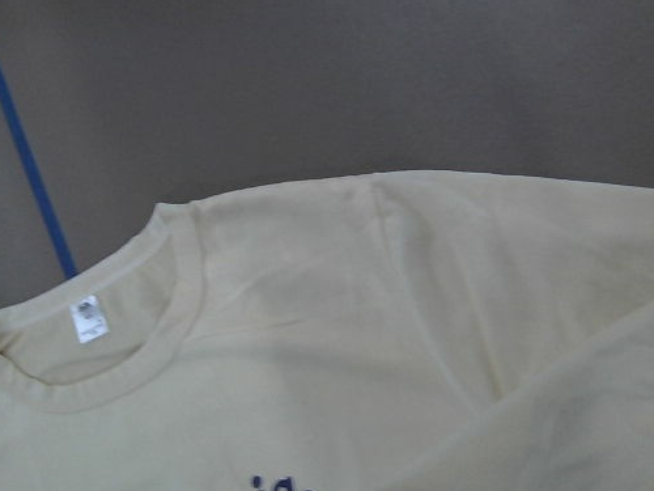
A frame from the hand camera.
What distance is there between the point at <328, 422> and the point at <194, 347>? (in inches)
3.6 inches

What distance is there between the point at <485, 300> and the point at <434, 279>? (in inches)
1.1 inches

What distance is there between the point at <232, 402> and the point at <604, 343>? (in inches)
7.9 inches

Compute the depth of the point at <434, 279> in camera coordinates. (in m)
0.320 meters

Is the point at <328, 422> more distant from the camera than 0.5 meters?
no

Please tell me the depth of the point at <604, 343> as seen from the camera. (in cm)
26.0 centimeters

